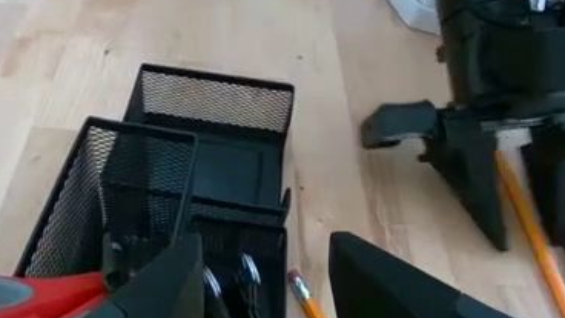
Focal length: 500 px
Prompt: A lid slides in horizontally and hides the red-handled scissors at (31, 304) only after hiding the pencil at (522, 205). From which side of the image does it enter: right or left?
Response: right

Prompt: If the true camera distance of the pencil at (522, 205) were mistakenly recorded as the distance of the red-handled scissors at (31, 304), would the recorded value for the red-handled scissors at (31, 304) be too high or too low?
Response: too high

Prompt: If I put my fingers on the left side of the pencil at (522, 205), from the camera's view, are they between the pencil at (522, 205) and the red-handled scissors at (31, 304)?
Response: yes

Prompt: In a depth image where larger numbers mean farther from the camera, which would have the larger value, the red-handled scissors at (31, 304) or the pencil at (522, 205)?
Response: the pencil

